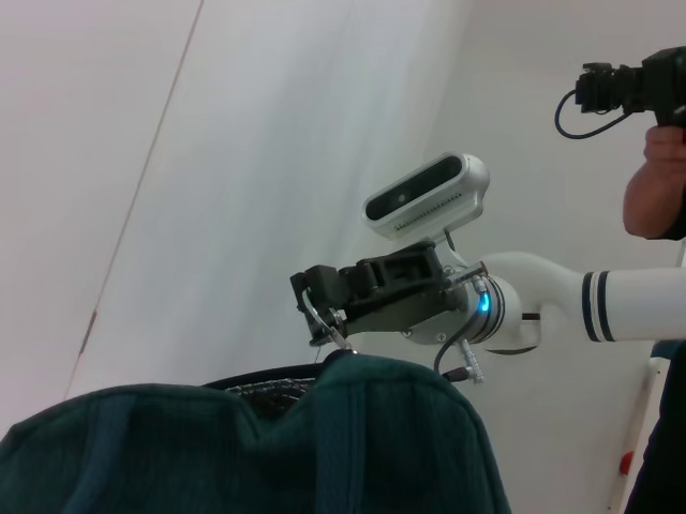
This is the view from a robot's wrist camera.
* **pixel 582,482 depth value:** 1561 millimetres
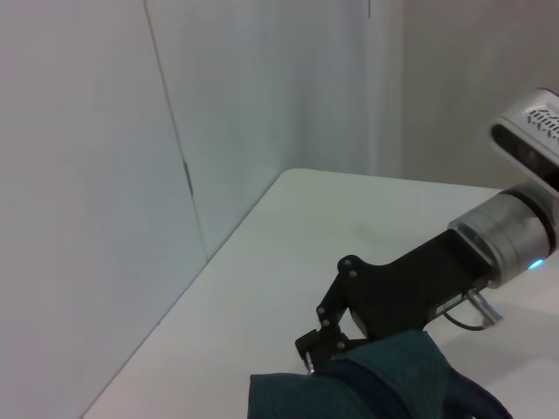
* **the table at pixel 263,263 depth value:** 673 millimetres
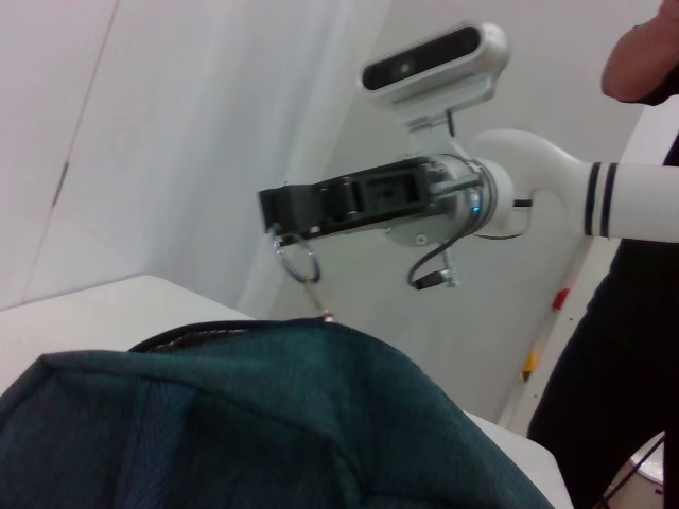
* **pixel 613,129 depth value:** 1600 millimetres
